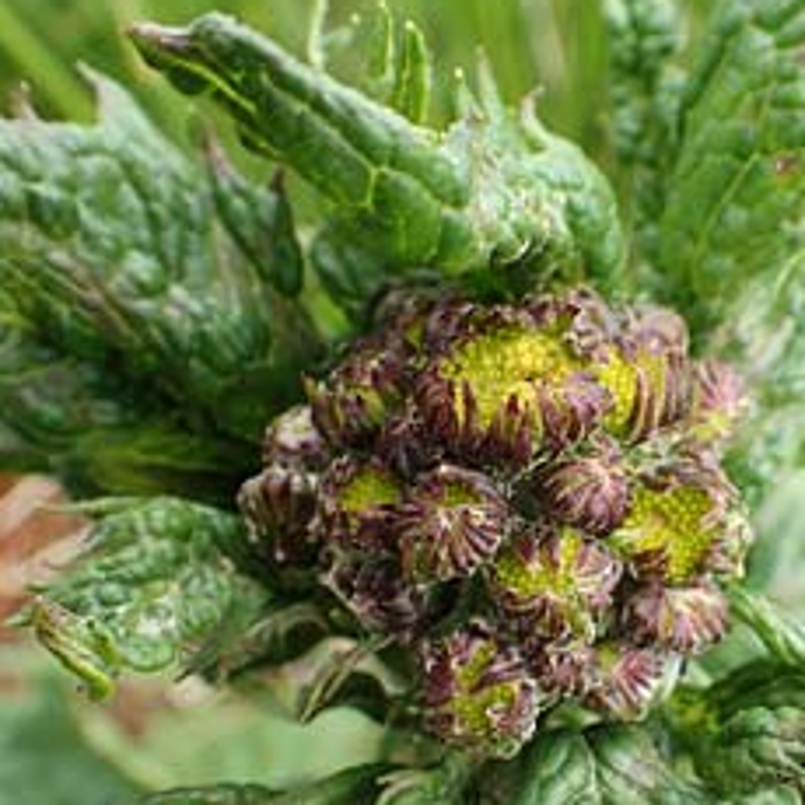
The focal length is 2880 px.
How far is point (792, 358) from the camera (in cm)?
27.1
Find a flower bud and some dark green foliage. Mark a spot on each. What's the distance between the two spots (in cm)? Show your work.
Flower bud: at (509, 397), depth ≈ 22.6 cm
Dark green foliage: at (404, 162), depth ≈ 22.3 cm
Offset across the image ≈ 2.0 cm
Depth offset = 22.6 - 22.3 = 0.3 cm
Straight-line distance = sqrt(offset across the image^2 + depth offset^2) = sqrt(2.0^2 + 0.3^2) = 2.0 cm
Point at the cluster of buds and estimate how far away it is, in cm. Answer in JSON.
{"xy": [512, 502], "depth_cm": 23.2}
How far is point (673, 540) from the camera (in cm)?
23.6
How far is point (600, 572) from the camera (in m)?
0.230
